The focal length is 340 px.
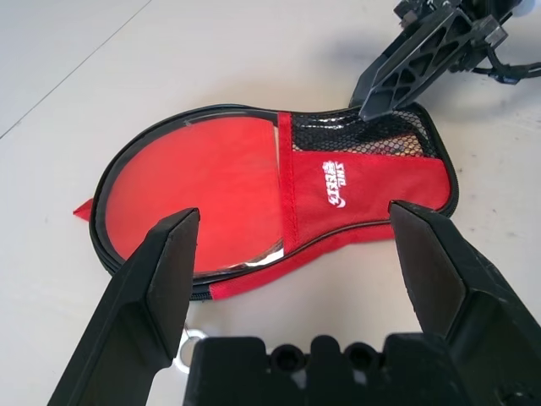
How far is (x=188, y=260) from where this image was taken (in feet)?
0.370

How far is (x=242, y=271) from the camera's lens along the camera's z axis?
0.230 metres

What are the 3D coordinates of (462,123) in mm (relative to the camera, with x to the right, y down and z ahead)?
(176, -75, 306)

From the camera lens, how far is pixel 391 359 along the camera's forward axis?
2.38 inches

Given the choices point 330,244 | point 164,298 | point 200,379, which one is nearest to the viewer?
point 200,379

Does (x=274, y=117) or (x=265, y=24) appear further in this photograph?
(x=265, y=24)

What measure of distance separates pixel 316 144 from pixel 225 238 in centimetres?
10.9

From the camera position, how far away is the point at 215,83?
378 mm

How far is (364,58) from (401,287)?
263 millimetres

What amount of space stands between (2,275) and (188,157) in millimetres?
179

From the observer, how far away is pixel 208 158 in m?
0.292

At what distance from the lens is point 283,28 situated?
1.398 feet

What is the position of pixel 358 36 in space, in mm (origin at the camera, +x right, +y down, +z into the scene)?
(105, -201, 397)

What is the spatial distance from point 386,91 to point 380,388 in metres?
0.258

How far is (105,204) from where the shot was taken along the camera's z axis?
278 mm

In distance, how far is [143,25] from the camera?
471 mm

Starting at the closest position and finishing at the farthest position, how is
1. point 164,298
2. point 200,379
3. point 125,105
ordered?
point 200,379 < point 164,298 < point 125,105

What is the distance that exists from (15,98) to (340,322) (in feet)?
1.500

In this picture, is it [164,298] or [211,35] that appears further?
[211,35]

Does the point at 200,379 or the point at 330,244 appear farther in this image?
the point at 330,244

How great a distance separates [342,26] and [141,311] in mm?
433

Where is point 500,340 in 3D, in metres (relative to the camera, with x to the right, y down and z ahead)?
(0.049, 0.029, 0.071)

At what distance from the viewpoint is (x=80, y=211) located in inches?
11.44
